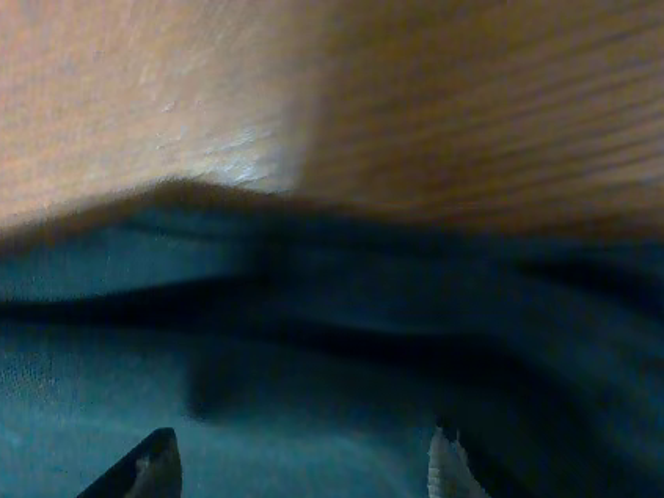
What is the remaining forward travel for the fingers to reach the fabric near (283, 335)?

I'd say 0.036 m.

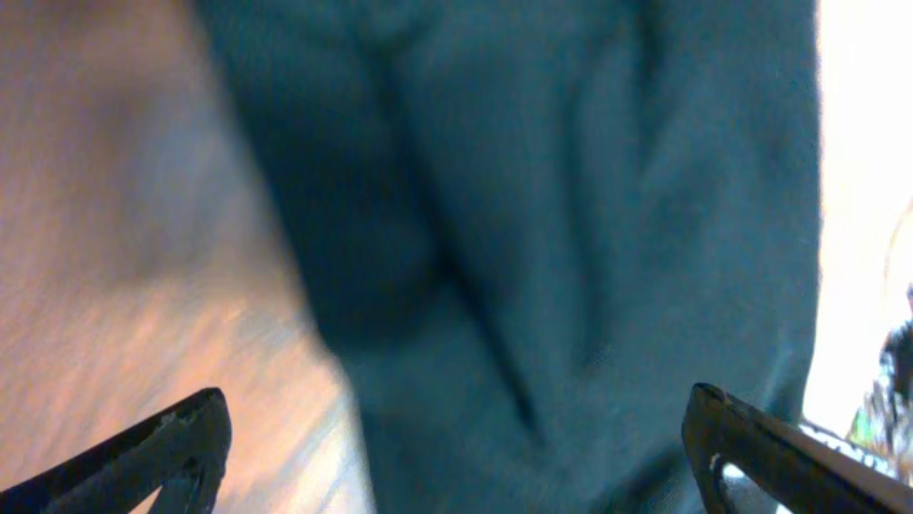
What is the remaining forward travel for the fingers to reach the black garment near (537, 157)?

I'd say 0.108 m.

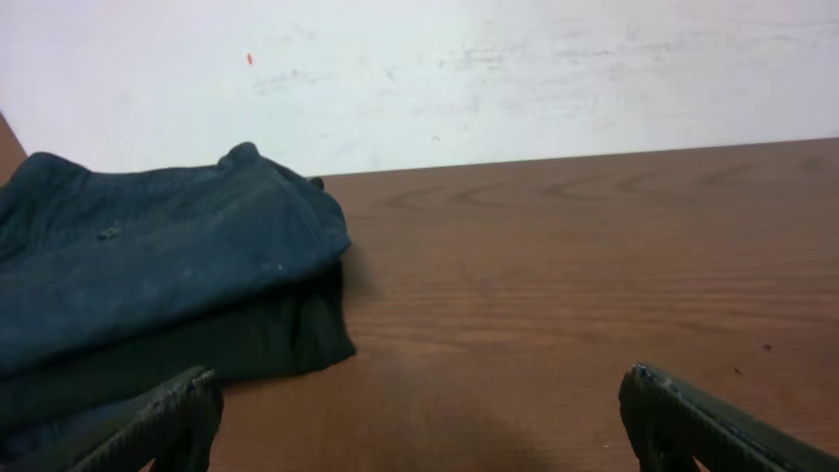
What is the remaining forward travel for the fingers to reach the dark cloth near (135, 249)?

I'd say 0.173 m.

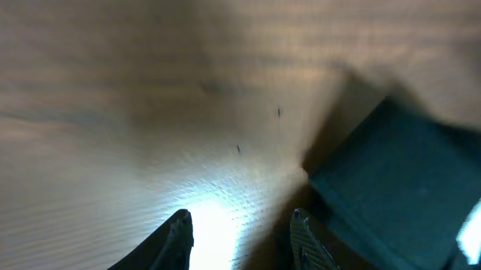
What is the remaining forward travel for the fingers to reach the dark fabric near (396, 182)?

I'd say 0.060 m.

